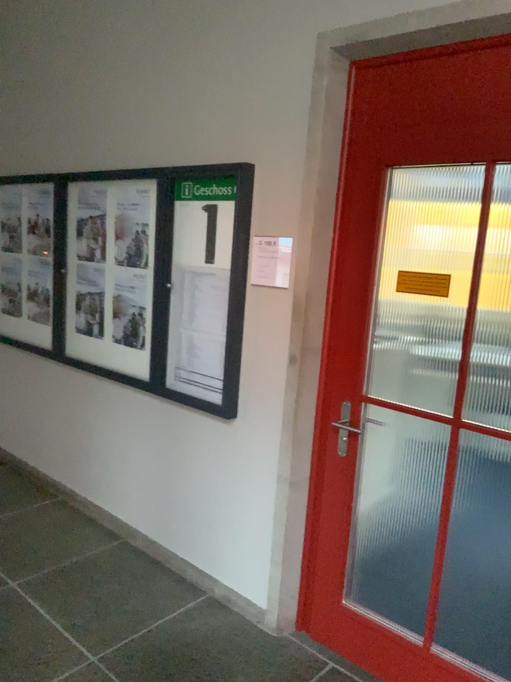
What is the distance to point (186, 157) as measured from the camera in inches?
107

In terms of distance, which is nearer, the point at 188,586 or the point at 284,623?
the point at 284,623

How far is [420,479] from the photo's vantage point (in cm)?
209

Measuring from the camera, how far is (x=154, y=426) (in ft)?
9.90

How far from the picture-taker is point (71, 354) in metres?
3.47

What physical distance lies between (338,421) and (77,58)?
256cm

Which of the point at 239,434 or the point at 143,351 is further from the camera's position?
the point at 143,351

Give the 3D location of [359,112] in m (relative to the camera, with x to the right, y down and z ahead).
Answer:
(0.40, -0.85, 2.18)

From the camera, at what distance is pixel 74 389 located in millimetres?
3516

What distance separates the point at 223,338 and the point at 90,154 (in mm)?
1445

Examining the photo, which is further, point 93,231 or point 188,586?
point 93,231

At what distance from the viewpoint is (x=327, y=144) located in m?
2.21

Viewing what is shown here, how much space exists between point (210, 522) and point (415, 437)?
3.85ft

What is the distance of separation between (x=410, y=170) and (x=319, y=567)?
163cm

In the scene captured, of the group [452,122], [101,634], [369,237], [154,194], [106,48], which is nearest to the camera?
[452,122]

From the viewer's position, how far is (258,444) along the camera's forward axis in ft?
8.29

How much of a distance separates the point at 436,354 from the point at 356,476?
63 cm

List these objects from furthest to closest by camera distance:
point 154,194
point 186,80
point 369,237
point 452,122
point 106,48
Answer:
point 106,48, point 154,194, point 186,80, point 369,237, point 452,122

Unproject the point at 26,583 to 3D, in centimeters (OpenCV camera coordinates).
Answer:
(-107, 118, 268)

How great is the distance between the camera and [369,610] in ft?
7.45

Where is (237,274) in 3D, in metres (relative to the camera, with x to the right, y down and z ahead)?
(-0.08, -0.26, 2.53)

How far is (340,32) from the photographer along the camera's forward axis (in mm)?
2090

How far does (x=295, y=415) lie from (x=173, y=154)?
141 cm
